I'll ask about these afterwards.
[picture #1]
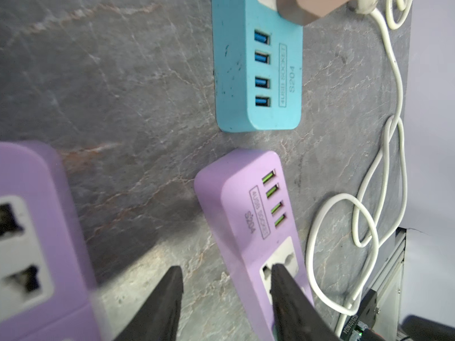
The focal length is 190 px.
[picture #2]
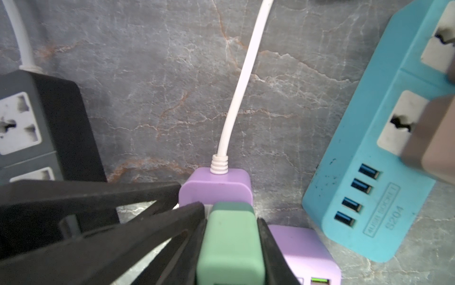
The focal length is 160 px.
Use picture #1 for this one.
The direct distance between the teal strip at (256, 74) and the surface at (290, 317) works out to ten centimetres.
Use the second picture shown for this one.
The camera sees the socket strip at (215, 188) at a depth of ten centimetres.
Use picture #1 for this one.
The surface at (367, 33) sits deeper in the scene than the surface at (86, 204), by sixteen centimetres.
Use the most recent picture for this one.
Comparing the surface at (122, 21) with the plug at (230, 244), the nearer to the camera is the plug at (230, 244).
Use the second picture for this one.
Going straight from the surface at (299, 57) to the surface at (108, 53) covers sixteen centimetres.
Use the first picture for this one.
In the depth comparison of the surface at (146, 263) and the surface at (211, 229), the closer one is the surface at (146, 263).
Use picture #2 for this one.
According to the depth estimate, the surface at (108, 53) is thirteen centimetres from the camera.
